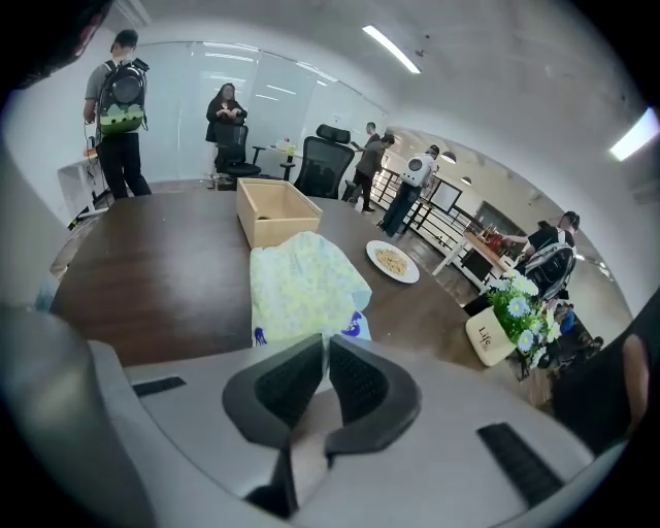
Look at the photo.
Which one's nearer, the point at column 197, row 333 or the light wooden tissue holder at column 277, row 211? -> The point at column 197, row 333.
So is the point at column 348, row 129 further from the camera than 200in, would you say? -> No.
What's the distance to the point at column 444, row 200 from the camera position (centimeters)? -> 206.1cm.
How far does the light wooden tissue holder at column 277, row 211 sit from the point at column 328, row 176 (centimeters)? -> 131.4cm.
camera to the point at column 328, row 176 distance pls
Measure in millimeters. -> 1463mm.
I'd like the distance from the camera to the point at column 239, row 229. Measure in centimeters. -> 28.9cm.
